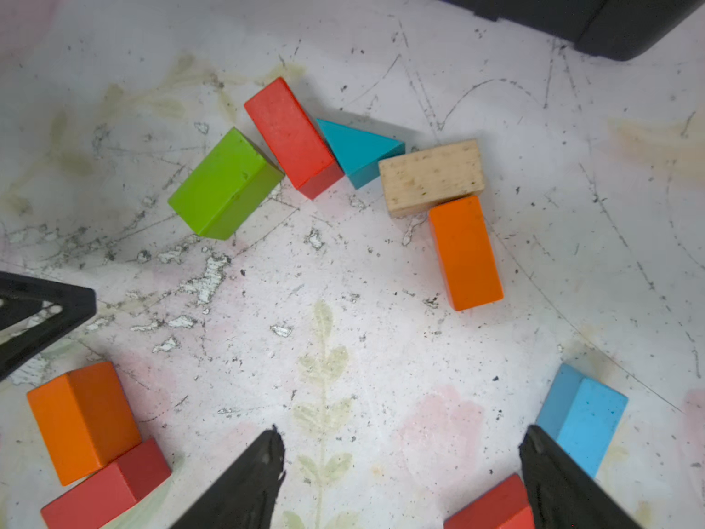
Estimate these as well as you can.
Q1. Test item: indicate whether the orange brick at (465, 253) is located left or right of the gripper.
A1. right

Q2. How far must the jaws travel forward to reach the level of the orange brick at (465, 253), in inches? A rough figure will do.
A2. 4 in

